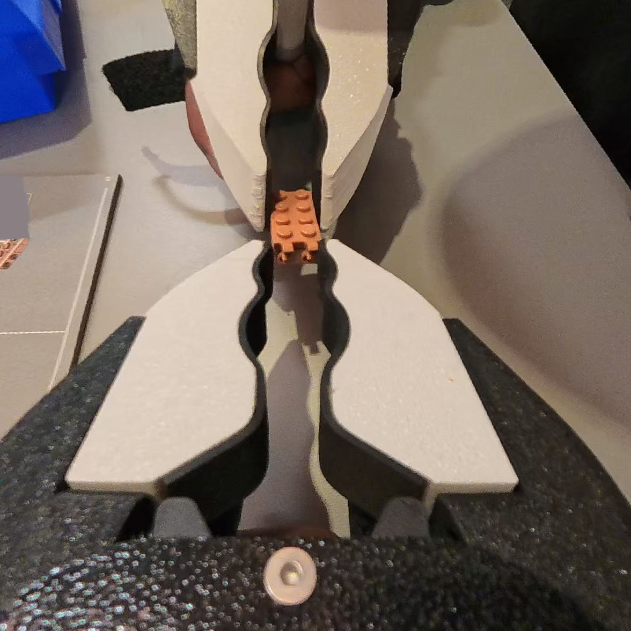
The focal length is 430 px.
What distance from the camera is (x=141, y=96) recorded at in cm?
19.1

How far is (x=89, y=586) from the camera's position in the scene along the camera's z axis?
4.9 cm

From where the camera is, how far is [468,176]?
0.228 metres

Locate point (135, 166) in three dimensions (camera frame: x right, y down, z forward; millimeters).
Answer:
(-102, -85, 232)

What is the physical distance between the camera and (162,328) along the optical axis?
0.090 m

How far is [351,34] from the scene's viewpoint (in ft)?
0.474

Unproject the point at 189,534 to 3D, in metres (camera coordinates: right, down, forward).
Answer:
(-0.017, 0.028, 0.058)

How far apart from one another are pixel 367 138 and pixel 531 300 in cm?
10.7

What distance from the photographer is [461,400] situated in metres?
0.078

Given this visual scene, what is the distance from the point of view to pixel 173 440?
0.069m

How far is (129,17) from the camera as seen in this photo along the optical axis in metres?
0.291

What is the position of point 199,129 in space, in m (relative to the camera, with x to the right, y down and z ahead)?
(-0.048, -0.077, 0.168)

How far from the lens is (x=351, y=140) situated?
146 mm
